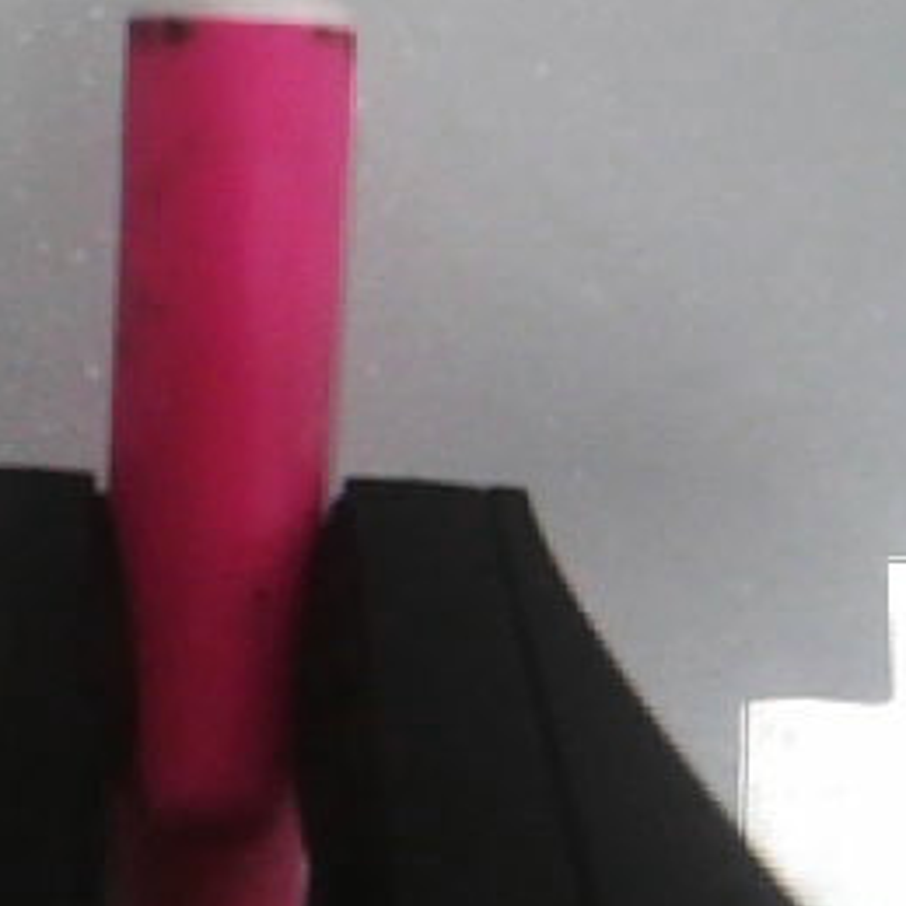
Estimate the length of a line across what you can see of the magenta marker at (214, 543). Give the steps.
Real span ≈ 1.2 cm
Endpoints: (120, 540), (312, 547)
Apparent span = √((312 - 120)² + (547 - 540)²) = 192 px
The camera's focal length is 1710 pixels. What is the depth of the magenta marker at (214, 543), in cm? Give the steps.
Distance from the camera = focal length × real span / apparent span = 1710 × 1.2 / 192 = 10.7 cm
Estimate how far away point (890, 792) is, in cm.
15.9
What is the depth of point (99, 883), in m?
0.080
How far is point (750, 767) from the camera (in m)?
0.158
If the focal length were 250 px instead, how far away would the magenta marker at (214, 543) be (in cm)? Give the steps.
Distance from the camera = focal length × real span / apparent span = 250 × 1.2 / 192 = 1.6 cm
